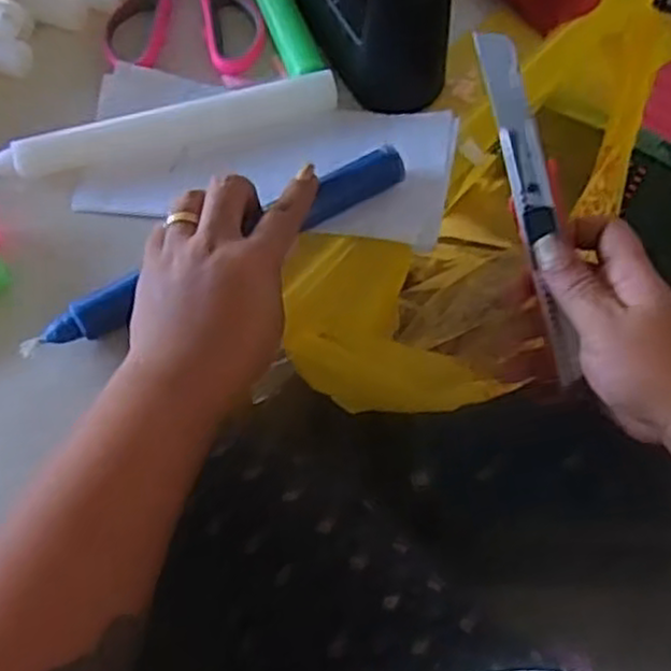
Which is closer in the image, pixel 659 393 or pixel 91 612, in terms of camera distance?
pixel 91 612

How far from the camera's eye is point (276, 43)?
511mm

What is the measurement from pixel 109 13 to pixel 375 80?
0.20m

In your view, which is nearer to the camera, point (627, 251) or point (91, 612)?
point (91, 612)

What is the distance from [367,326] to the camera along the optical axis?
1.731ft

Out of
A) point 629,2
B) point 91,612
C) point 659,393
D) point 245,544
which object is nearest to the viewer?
point 91,612

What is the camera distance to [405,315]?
1.957 ft

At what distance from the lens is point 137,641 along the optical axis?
31.9 cm

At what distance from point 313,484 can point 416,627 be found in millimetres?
137

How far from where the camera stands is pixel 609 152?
59.8 cm

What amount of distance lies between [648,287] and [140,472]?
0.25 m

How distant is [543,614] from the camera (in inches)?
37.74

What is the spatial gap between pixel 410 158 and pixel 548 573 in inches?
26.84

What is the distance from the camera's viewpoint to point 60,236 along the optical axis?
0.46 m

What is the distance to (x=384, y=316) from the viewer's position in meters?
0.55

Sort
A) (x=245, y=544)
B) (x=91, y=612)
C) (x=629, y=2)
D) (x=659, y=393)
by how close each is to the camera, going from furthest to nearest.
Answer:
1. (x=629, y=2)
2. (x=245, y=544)
3. (x=659, y=393)
4. (x=91, y=612)

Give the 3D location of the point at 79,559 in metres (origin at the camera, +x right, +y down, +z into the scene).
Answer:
(-0.101, 0.089, 0.295)

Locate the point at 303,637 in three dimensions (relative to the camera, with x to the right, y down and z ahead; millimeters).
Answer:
(-20, 193, 475)

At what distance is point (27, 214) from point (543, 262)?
299 millimetres

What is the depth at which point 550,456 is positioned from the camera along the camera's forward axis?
98.6 centimetres

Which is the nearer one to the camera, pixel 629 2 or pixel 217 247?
pixel 217 247

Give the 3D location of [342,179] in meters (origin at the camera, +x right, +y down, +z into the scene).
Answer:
(0.004, -0.087, 0.441)

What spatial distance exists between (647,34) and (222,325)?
417mm
